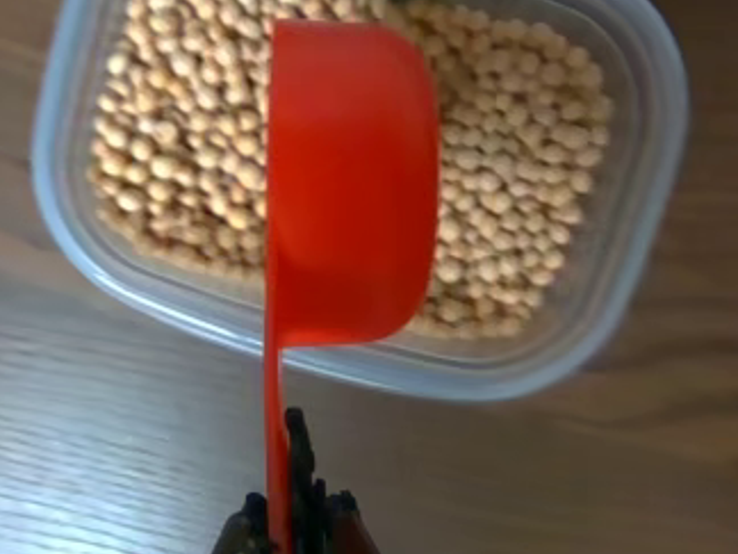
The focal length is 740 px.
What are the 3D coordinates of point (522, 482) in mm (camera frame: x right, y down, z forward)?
(56, 76, 280)

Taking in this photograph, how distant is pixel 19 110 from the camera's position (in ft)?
0.80

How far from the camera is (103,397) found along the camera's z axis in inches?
10.26

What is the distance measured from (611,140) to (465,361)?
0.233 ft

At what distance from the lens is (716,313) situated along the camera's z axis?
0.28 meters

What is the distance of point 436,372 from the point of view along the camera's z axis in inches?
8.15

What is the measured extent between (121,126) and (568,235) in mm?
127

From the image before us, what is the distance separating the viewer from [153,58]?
0.19 meters

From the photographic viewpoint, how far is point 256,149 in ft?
0.68

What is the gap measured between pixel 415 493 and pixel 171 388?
0.322 ft

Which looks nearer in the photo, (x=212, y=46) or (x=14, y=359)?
(x=212, y=46)

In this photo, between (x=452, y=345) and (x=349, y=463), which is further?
(x=349, y=463)

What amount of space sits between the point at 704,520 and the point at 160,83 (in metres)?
0.25

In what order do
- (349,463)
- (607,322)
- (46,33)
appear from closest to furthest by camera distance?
(607,322), (46,33), (349,463)

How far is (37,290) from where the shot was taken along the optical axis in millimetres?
253

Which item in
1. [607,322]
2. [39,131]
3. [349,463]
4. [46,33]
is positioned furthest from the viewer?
[349,463]

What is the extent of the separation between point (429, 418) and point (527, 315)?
0.248 ft

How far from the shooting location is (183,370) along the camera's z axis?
262 millimetres

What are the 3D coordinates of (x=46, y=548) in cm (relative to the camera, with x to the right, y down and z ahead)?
(-12.2, 10.3, 26.5)

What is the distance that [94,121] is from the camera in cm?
19.2

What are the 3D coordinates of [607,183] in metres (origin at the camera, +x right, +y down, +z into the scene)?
(0.063, -0.025, 0.209)

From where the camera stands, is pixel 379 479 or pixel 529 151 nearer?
pixel 529 151

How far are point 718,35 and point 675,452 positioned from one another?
14.7 cm
